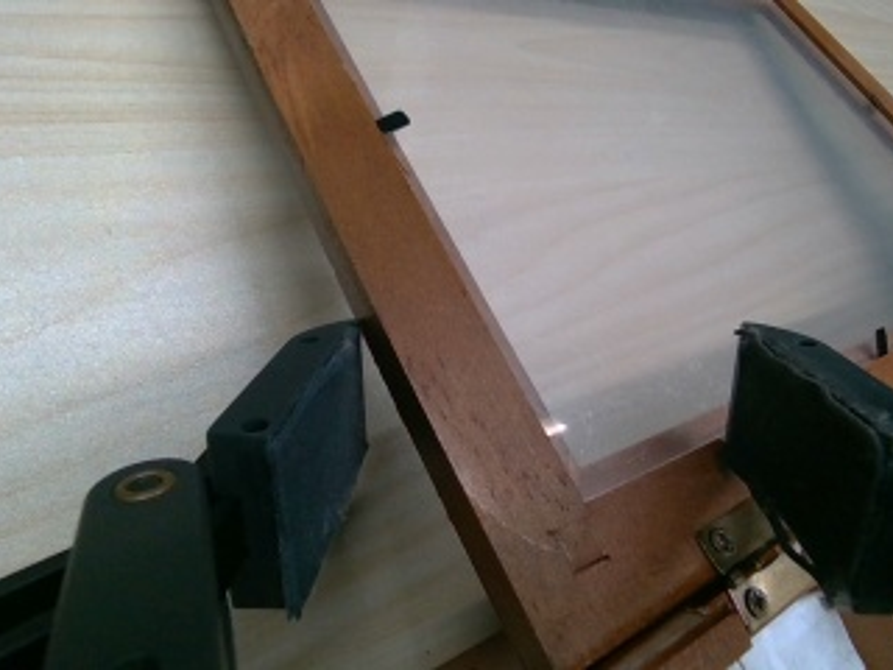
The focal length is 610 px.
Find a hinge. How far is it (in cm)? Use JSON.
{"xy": [766, 576], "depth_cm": 9.3}
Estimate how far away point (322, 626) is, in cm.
10.7
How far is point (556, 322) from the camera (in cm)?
15.9
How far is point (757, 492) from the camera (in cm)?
8.6
